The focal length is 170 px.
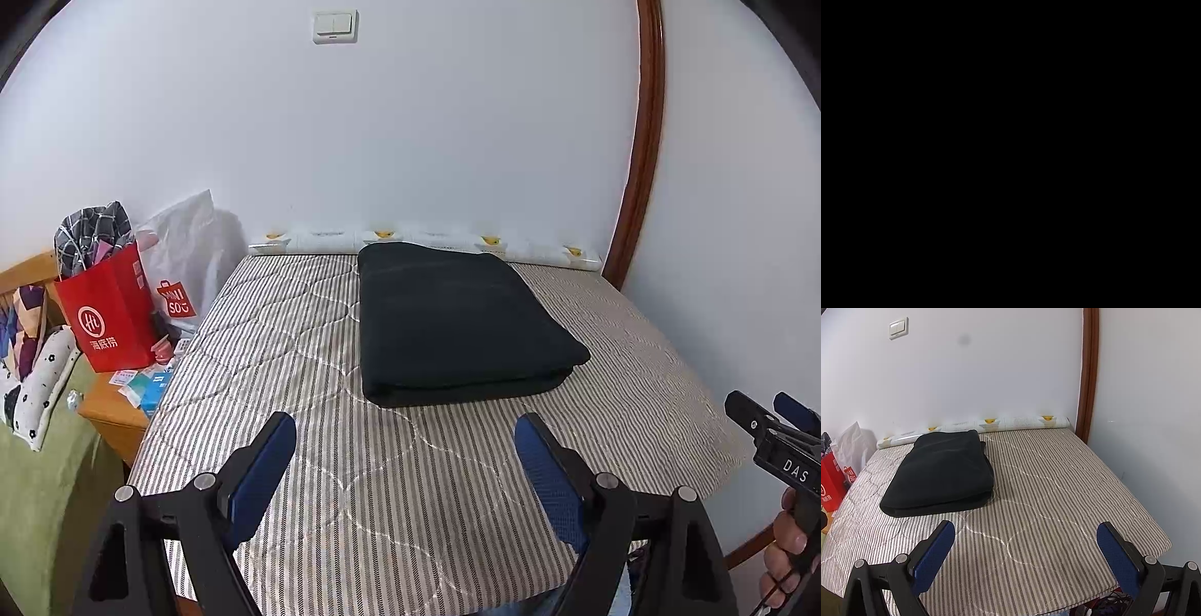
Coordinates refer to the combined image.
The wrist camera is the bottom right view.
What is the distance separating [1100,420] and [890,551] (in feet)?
2.77

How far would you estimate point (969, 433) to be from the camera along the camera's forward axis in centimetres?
53.5

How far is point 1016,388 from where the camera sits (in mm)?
684

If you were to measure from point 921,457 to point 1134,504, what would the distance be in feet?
1.90

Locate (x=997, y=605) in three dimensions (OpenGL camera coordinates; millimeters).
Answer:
(-26, -214, -194)

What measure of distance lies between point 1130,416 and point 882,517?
821mm

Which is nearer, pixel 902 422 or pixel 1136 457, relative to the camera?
pixel 1136 457

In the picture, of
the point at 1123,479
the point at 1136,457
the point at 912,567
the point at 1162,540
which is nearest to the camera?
the point at 912,567

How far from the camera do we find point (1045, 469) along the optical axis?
491mm

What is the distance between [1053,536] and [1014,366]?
0.63m

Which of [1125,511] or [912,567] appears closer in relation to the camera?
[912,567]

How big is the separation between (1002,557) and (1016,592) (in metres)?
0.07

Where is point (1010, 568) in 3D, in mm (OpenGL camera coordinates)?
(-4, -177, -253)

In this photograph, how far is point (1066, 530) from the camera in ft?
1.03

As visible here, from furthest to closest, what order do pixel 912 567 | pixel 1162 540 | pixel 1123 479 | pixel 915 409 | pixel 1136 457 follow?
1. pixel 915 409
2. pixel 1123 479
3. pixel 1136 457
4. pixel 1162 540
5. pixel 912 567

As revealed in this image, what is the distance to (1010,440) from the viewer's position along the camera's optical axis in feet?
2.12

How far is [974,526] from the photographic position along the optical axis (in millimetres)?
328

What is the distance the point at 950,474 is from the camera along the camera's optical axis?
0.36m

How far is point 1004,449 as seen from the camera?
593 millimetres

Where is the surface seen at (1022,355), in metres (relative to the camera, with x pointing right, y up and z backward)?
(0.039, 0.436, -0.615)

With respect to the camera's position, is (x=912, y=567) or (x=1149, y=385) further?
(x=1149, y=385)

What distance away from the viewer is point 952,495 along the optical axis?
329 millimetres

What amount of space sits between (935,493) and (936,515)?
0.06 meters
